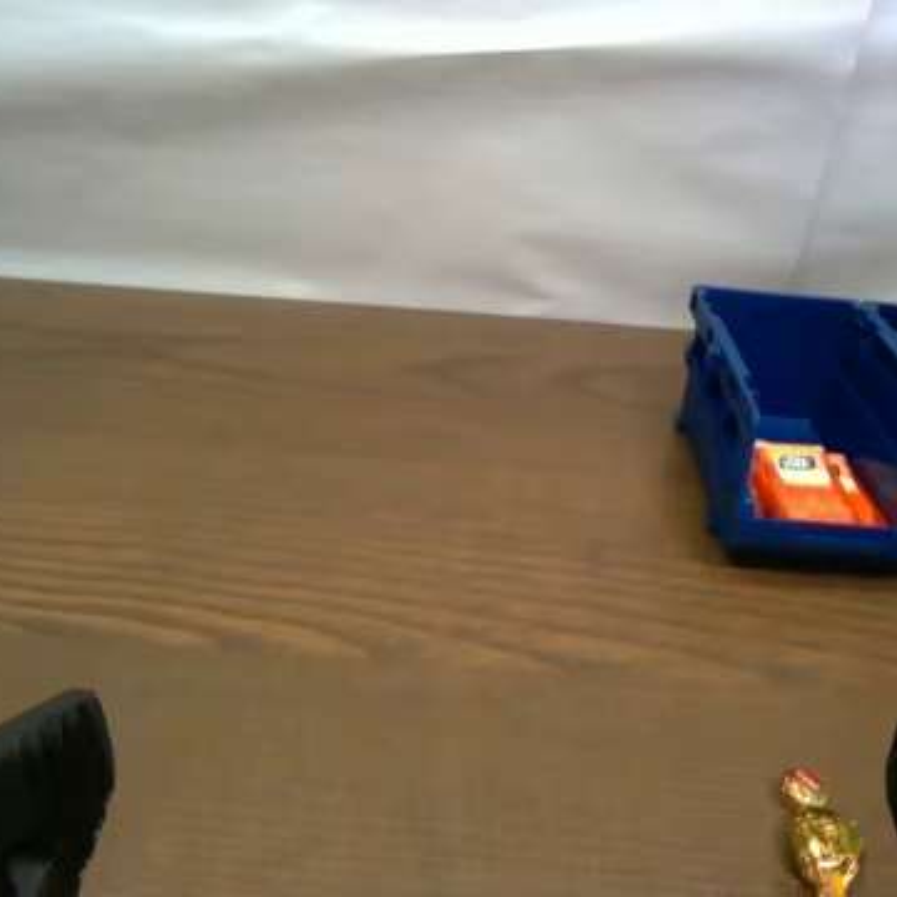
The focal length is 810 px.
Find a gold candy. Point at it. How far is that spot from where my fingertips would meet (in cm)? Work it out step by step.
Where the fingertips would meet: at (486, 749), depth: about 9.6 cm
Gold candy: at (825, 835), depth: about 25.2 cm
Forward = object depth - fingertip depth = 25.2 - 9.6 = 15.6 cm
Right of the fingertips: about 10.7 cm
Down from the fingertips: about 8.5 cm
Total distance = sqrt(forward^2 + right^2 + down^2) = sqrt(15.6^2 + 10.7^2 + 8.5^2) = 20.7 cm
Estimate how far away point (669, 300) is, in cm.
59.7
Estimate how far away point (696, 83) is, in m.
0.52
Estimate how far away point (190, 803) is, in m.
0.26
